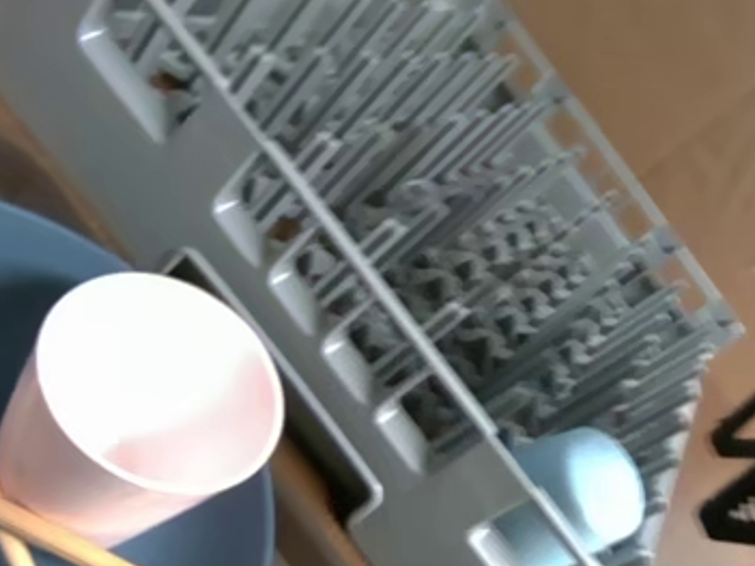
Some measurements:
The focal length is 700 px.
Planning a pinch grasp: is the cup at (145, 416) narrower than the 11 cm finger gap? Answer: Yes
